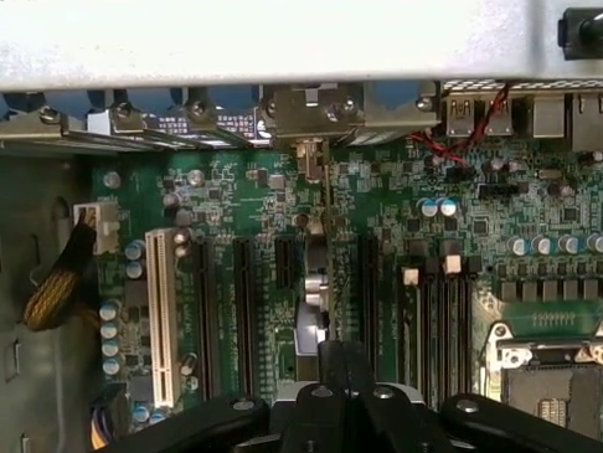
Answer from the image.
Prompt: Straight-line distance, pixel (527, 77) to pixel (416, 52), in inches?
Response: 0.9 inches.

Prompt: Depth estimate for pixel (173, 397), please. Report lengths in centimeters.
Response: 24.1 centimeters.

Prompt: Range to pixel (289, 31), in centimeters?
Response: 8.8 centimeters.

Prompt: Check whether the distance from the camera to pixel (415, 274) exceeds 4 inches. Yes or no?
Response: Yes.

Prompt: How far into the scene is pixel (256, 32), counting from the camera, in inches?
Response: 3.5 inches.

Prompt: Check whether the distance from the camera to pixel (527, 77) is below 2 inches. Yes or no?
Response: No.

